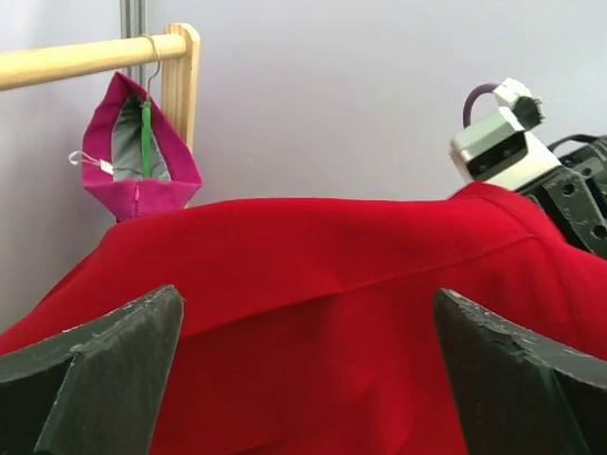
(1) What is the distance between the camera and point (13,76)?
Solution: I'd say 36.8 centimetres.
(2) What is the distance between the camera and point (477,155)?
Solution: I'd say 29.1 centimetres.
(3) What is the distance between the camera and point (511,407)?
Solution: I'd say 9.1 centimetres.
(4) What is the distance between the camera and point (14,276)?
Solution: I'd say 72.2 centimetres.
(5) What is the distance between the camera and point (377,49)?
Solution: I'd say 69.8 centimetres.
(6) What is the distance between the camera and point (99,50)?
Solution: I'd say 44.5 centimetres.
